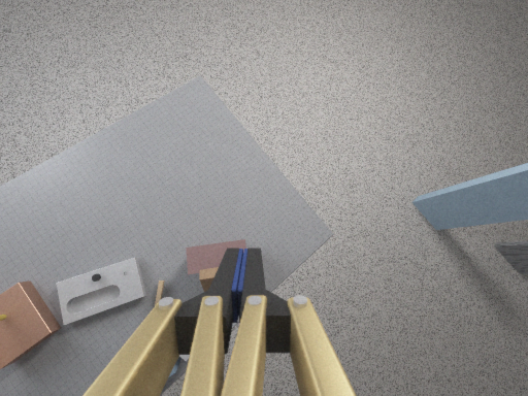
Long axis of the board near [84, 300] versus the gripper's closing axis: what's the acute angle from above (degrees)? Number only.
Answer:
19
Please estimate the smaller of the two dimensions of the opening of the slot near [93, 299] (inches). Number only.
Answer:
1.1
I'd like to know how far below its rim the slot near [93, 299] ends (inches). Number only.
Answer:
0.5
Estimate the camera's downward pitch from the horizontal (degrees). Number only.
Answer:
74
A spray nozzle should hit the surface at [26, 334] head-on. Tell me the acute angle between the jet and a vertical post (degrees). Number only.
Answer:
0
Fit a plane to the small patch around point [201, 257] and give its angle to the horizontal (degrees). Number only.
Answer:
0
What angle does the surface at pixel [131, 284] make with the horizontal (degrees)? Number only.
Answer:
0
